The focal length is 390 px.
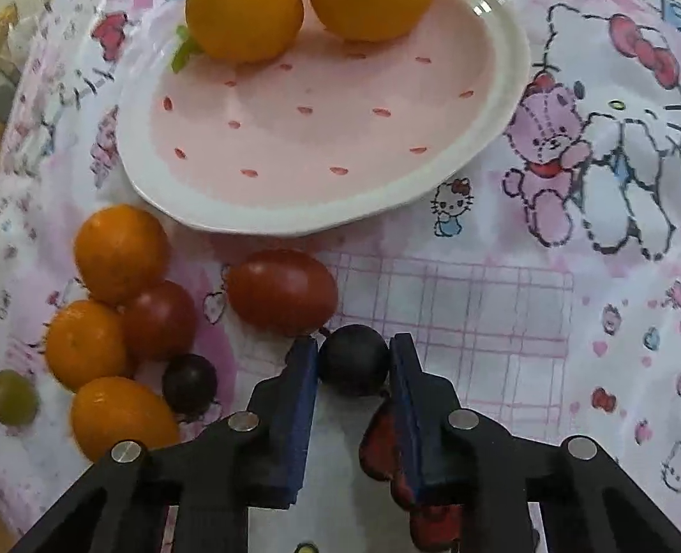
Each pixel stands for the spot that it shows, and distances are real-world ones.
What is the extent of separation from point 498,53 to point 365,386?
0.472 ft

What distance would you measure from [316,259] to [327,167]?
0.132 feet

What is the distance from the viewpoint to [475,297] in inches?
4.97

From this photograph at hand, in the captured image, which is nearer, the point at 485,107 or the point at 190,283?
the point at 485,107

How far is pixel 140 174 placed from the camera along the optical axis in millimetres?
149

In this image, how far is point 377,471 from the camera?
0.117 metres

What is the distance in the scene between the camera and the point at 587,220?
0.391 ft

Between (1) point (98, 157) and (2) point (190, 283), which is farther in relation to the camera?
(1) point (98, 157)

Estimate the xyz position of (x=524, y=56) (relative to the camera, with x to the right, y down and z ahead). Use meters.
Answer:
(0.074, -0.088, 0.128)

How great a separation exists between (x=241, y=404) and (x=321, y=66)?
16.2 centimetres

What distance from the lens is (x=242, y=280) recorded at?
131 mm

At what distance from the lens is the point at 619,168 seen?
122mm

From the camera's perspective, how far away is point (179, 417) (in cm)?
14.5

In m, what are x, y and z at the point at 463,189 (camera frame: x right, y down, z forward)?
(0.046, -0.032, 0.140)

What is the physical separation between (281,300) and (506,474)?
87 mm

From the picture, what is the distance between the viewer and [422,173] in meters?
0.126

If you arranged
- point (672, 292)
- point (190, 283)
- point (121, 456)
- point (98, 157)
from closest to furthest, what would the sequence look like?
point (121, 456)
point (672, 292)
point (190, 283)
point (98, 157)

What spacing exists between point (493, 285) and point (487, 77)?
0.289 feet

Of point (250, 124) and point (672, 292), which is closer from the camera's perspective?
point (672, 292)

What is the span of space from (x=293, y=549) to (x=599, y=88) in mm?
221

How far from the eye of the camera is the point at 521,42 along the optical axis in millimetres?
131

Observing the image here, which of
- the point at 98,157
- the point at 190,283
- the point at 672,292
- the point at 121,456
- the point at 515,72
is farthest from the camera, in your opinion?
the point at 98,157

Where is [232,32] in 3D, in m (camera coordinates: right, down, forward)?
(-0.053, -0.115, 0.157)
